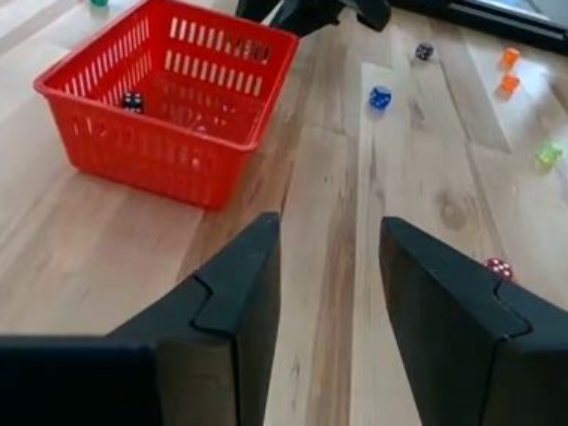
**What is the depth gap between the gripper fingertips and the red basket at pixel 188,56, along the approach direction only (metres)?**
About 0.274 metres.

**Give the horizontal offset in the image from the fingertips to the red basket. Answer in metres.**
Left 0.086 metres.

**The gripper tips — how far from the blue die at pixel 381,96 (metres)?**
About 0.322 metres.

**From the wrist camera's point of view, how high or low is the red basket relative to the gripper's aim (metres)?**
Up 0.004 metres.

